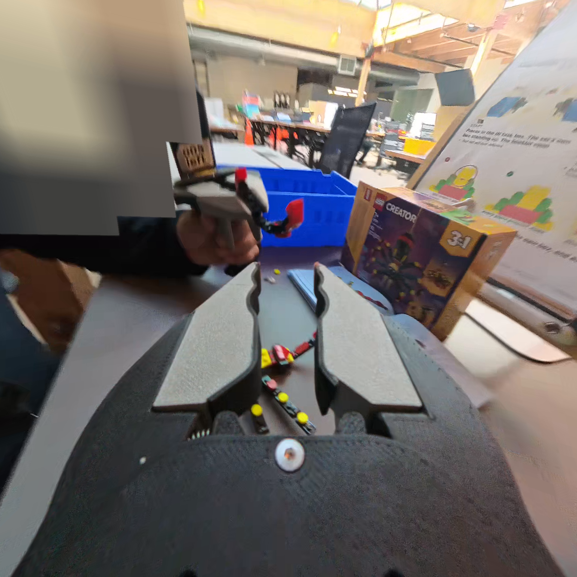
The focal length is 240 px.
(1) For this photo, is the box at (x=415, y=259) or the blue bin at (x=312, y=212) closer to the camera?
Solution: The box.
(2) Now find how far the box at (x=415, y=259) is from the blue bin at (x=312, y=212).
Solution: 20.5 centimeters.
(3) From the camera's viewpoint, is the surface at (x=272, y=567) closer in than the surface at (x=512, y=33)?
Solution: Yes.
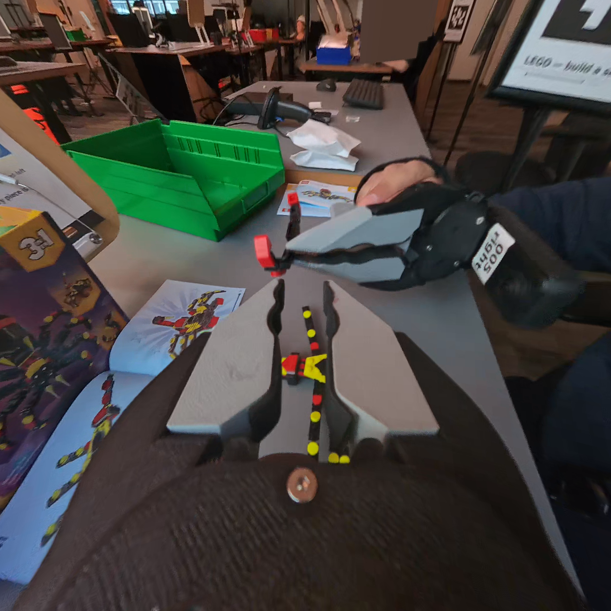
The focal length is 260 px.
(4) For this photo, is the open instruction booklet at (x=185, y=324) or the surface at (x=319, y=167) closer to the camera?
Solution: The open instruction booklet at (x=185, y=324).
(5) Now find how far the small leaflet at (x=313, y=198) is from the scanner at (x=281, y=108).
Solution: 40.7 centimeters.
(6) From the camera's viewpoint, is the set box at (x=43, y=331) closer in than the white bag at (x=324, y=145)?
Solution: Yes.
